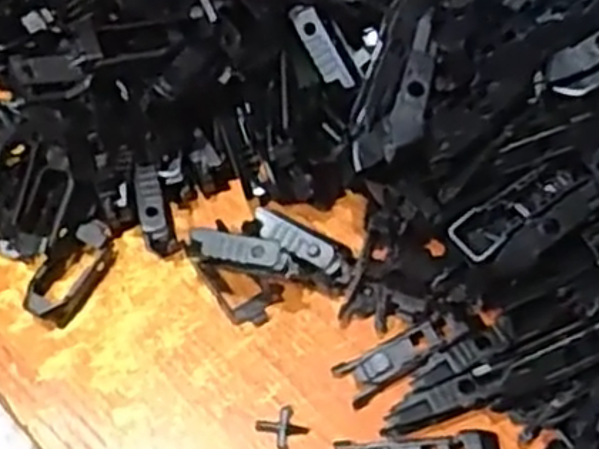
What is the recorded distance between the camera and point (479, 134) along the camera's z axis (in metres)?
0.366

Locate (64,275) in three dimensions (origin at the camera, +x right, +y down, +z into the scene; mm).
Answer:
(-108, 24, 421)

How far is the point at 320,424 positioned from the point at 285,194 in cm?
10.9

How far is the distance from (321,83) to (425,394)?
0.144m

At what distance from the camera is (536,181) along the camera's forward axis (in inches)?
15.15

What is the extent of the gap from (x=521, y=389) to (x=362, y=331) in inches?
2.91

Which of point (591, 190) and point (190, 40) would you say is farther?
point (190, 40)

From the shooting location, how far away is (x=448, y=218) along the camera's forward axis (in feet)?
1.221

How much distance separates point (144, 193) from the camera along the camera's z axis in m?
0.418

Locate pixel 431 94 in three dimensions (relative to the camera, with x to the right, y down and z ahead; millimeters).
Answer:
(57, -56, 400)

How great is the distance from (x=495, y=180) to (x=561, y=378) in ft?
0.283

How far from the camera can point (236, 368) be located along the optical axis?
405 millimetres

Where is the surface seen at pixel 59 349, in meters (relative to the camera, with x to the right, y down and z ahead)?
(-0.107, 0.056, 0.407)

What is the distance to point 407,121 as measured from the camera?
384 millimetres

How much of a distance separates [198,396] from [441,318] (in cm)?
11.2

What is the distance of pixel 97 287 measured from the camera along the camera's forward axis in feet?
1.378

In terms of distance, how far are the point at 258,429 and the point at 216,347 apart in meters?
0.043

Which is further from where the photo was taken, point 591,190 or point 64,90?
point 64,90

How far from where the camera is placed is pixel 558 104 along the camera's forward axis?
38.9 centimetres

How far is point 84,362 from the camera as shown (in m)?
0.405

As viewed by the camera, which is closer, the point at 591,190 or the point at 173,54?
the point at 591,190
